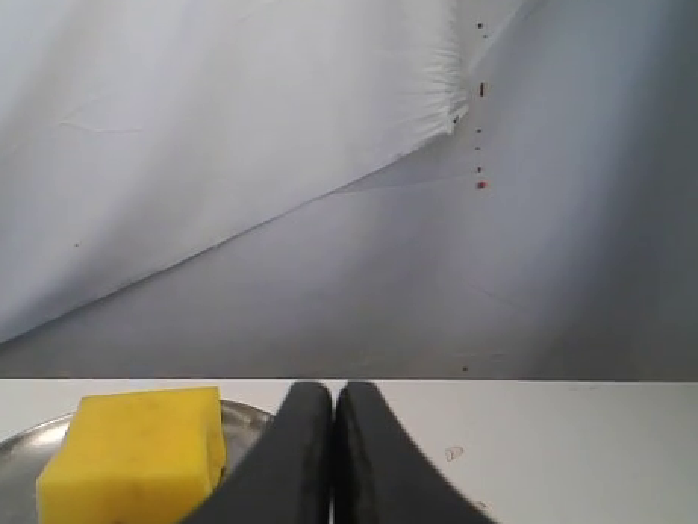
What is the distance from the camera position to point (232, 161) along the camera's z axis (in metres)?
0.812

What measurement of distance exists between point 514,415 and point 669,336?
0.345m

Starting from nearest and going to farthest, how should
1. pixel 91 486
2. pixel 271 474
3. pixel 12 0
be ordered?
pixel 271 474 < pixel 91 486 < pixel 12 0

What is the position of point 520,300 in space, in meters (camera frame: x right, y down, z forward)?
(0.201, 0.046, 0.889)

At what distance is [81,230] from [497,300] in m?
0.487

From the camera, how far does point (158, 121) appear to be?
31.18 inches

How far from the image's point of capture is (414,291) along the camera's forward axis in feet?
2.896

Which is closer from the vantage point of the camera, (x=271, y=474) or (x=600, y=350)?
(x=271, y=474)

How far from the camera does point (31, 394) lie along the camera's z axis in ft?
2.298

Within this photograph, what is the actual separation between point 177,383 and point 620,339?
0.524 m

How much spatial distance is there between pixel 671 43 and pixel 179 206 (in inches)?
21.40

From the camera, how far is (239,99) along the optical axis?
2.578 ft

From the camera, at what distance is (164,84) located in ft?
2.551

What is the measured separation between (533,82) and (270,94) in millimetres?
277

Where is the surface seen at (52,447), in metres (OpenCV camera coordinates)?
(-0.240, 0.150, 0.599)

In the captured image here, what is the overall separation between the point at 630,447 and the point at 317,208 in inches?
16.02

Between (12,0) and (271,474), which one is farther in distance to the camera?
(12,0)

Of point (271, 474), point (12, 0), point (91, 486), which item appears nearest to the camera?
point (271, 474)

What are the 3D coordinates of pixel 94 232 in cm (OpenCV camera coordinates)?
(-28.7, -3.3, 83.4)

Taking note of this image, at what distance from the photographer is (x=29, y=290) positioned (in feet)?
2.816

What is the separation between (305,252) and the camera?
0.859m

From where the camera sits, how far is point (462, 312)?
0.895m
